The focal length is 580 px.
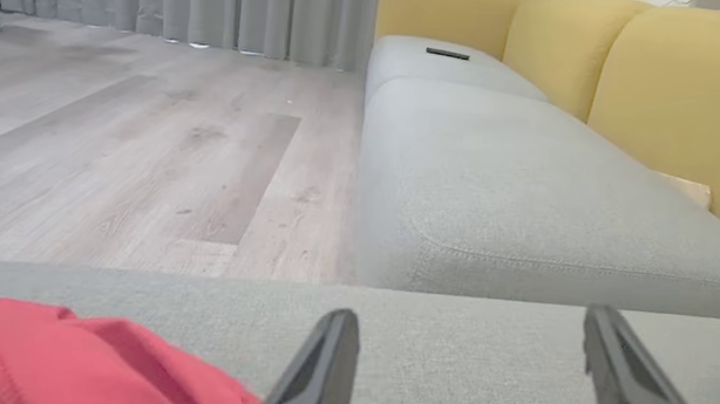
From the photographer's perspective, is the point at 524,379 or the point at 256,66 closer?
the point at 524,379

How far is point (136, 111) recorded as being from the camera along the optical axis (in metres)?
2.175

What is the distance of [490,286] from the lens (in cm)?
62.1

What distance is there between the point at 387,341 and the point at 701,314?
0.480m

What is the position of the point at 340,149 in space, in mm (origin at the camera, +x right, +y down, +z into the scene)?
(-60, -182, 2116)

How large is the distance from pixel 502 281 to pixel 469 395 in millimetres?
323

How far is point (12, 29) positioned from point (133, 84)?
113.4 centimetres

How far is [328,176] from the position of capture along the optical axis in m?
1.801

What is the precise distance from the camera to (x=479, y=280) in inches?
24.50

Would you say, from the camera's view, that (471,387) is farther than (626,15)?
No

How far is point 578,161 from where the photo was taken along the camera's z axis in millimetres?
941

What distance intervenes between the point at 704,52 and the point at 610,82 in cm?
42.2

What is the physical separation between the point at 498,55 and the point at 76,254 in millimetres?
2161

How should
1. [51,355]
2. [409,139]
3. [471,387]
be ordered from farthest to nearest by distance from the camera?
[409,139] → [471,387] → [51,355]

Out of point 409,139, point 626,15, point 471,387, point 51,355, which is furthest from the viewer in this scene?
point 626,15

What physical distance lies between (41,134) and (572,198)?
1.587 metres

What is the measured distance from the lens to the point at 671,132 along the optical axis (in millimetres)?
1145

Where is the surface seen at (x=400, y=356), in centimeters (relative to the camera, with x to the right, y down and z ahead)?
(2.4, 9.5, 34.8)

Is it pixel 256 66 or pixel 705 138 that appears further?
pixel 256 66

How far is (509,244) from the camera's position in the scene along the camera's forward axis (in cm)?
64.3

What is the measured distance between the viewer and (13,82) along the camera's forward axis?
7.490 ft

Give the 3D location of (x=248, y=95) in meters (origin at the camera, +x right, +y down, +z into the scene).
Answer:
(-0.466, -0.451, 2.674)

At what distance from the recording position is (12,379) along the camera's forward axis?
17.3 centimetres
